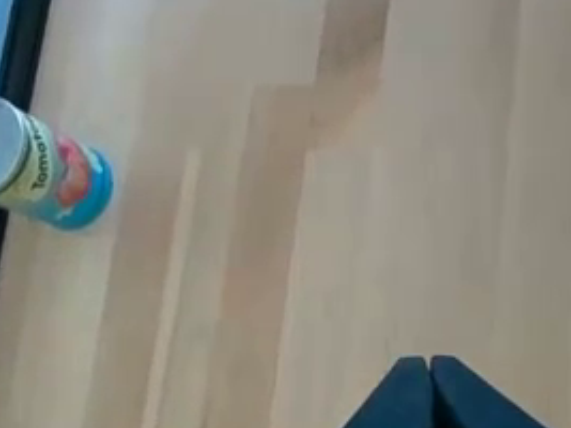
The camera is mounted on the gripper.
**How much more distant from the viewpoint is the spot at (95, 125) than the spot at (289, 369)? Reply in plain English.**
The offset in depth of the spot at (95, 125) relative to the spot at (289, 369) is 10.4 cm.

**What depth would a depth sensor at the camera report for the spot at (360, 227)? Reply in plain English.**
Relative to the camera, the spot at (360, 227) sits at a depth of 47.3 cm.

**What's the camera's distance to the spot at (454, 86)? Reply in plain English.**
Looking through the camera, the spot at (454, 86) is about 47.5 cm away.

**Give me the range from the camera to the spot at (152, 39). Reply in plain English.**
The spot at (152, 39) has a depth from the camera of 57.1 cm.

